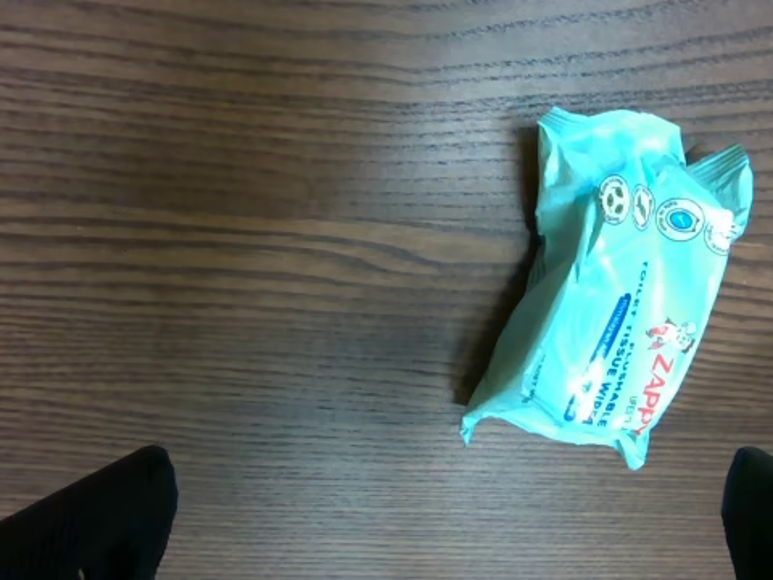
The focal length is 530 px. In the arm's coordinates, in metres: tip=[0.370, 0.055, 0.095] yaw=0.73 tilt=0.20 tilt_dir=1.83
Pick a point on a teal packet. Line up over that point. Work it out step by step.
Teal packet: pixel (643, 216)
Going straight down, the gripper lands at: (411, 305)
Gap right in the image ≈ 0.069 m
Gap up in the image ≈ 0.038 m
Image right, in the arm's axes = (cos(yaw), sin(yaw)) = (cos(0.73), sin(0.73)) = (0.745, 0.667)
Image up, in the arm's axes = (-sin(yaw), cos(yaw)) = (-0.667, 0.745)
Move = gap right * image right + gap up * image up = 0.069 * (0.745, 0.667) + 0.038 * (-0.667, 0.745) = (0.026, 0.074) m
Target = tip + move = (0.370, 0.055) + (0.026, 0.074) = (0.396, 0.129) m
Distance to move = sqrt(0.026^2 + 0.074^2) = 0.078 m
Already lined up (within 0.02 m)? 0.078 >= 0.02, so no
